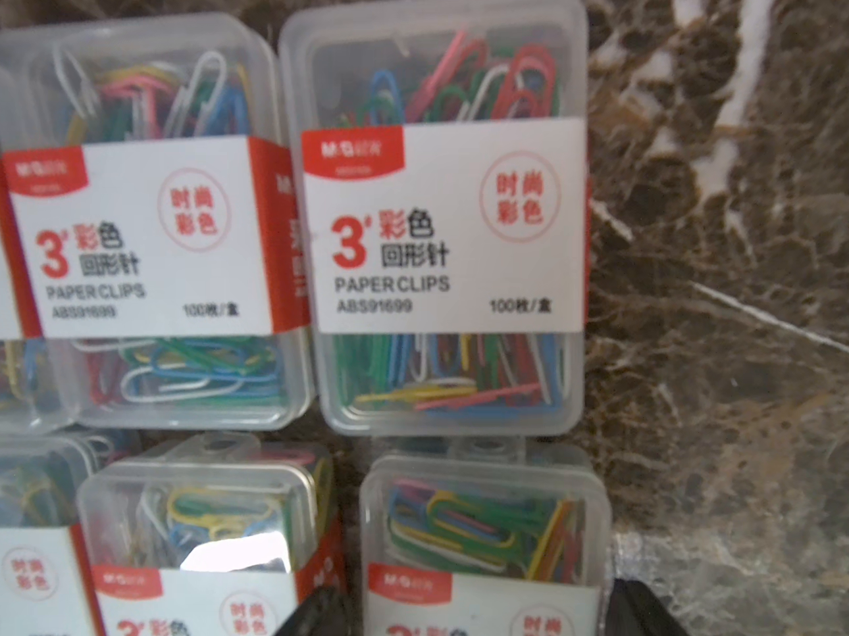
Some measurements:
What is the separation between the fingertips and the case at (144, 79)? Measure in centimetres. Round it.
11 cm.

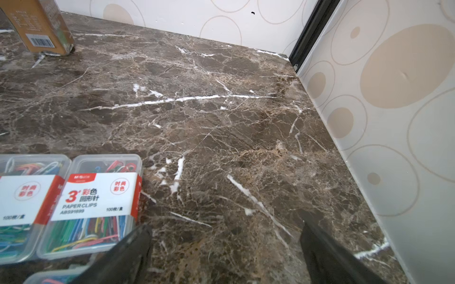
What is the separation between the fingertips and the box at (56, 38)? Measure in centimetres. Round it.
31 cm.

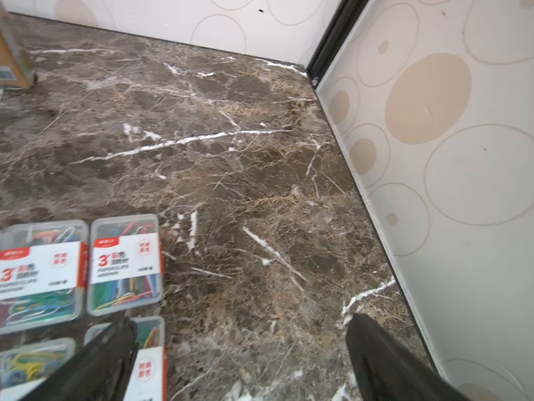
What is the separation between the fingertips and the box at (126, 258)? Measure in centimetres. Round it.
12 cm.

